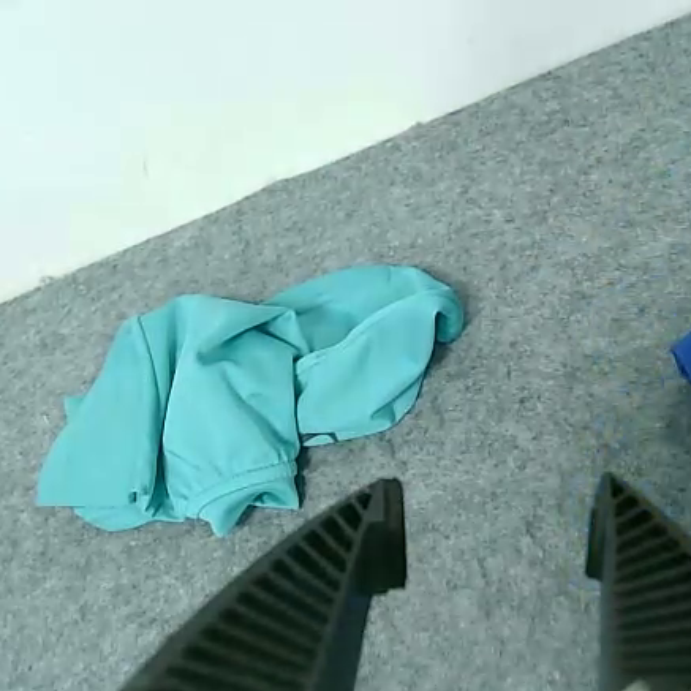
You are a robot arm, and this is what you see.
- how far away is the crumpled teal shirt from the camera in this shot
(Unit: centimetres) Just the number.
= 36.5
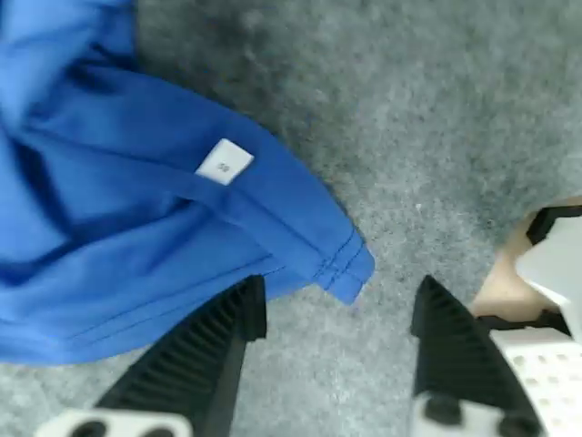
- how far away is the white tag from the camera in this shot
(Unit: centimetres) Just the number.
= 15.8
